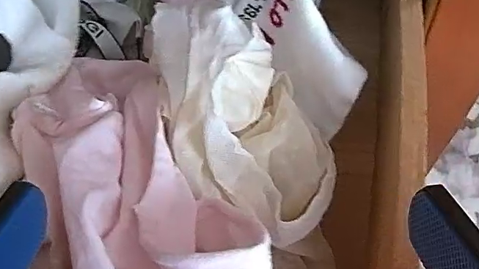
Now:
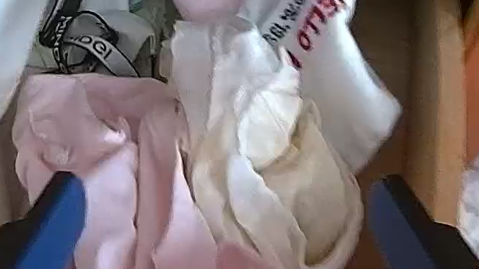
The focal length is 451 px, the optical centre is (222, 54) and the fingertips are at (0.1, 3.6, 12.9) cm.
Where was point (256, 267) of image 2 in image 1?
[233, 220]
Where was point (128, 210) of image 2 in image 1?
[113, 169]
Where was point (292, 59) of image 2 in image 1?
[264, 35]
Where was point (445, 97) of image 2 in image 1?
[407, 60]
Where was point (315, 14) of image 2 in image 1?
out of view
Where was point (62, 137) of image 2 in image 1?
[55, 108]
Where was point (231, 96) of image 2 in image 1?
[207, 65]
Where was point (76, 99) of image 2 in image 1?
[70, 78]
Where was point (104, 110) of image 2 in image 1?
[94, 87]
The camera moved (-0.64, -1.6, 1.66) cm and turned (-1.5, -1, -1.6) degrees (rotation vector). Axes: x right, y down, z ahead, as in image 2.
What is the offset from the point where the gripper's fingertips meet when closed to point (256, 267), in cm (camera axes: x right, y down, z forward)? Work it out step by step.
Match in image 1: (233, 220)
Lens distortion: too large to triangulate
Depth ≈ 14.0 cm
Right of the camera ≈ 1.1 cm
Down from the camera ≈ 7.2 cm
Offset = (right, down, depth) − fingertips = (1.1, 7.2, 14.0) − (0.1, 3.6, 12.9) = (1.0, 3.6, 1.1) cm
If I closed now, would that point be between the fingertips? no
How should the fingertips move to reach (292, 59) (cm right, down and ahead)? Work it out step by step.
Match in image 1: (264, 35)
Lens distortion: small
Without the rotation = (264, 35) rotated by (1.5, 1, 1.6) degrees = (273, 24)
Parallax in y = 24 − 59 = -35 px
Pixels from centre = 24 − 54 = -30 px
Depth = (focal length × move down − pixels from centre × move ahead) / parallax = (451 × (-1.6) − (-30) × 1.66) / (-35) = (-721.6 − (-49.8)) / (-35) = -671.8 / (-35) = 19.2 cm
Right of the camera = (x − centre x) × depth / focal length = (292 − 222) × 19.2 / 451 = 3.0 cm
Down from the camera = (y − centre y) × depth / focal length = (59 − 54) × 19.2 / 451 = 0.2 cm
Offset = (right, down, depth) − fingertips = (3.0, 0.2, 19.2) − (0.1, 3.6, 12.9) = (2.9, -3.4, 6.3) cm
If I closed now, would that point be between the fingertips? no
